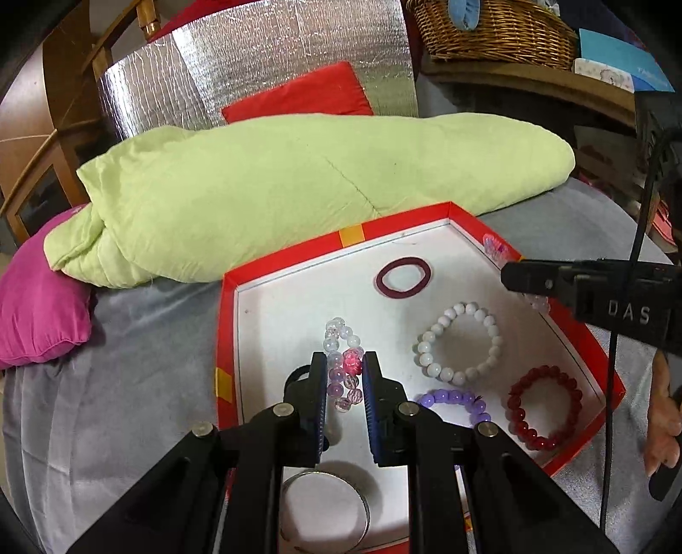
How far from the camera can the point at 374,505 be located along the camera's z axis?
4.63 inches

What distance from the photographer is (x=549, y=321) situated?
16.5 centimetres

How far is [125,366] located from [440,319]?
14.37 inches

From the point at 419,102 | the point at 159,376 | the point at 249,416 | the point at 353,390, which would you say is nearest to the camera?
the point at 353,390

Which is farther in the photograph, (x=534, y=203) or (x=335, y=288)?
(x=534, y=203)

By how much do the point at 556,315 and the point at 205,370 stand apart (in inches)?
12.30

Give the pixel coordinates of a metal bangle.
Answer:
(325, 504)

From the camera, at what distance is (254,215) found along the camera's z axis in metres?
0.244

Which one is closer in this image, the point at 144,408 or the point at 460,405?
the point at 460,405

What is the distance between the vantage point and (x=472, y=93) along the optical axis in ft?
2.242

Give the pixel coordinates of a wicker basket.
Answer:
(489,30)

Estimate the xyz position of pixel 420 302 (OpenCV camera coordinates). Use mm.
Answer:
(68, 8, 214)

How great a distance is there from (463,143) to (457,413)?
30.4cm

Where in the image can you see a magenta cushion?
(38,298)

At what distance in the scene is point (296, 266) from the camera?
272mm

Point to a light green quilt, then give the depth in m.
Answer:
(298, 187), 0.244 m

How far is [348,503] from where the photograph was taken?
0.121 meters

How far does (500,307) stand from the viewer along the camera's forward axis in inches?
7.53

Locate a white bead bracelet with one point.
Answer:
(458,343)

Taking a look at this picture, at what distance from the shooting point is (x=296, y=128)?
0.243 metres

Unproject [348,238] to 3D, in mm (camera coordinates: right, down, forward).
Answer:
(8, -57, 270)

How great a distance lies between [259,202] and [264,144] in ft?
0.209

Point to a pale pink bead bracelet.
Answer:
(341, 341)
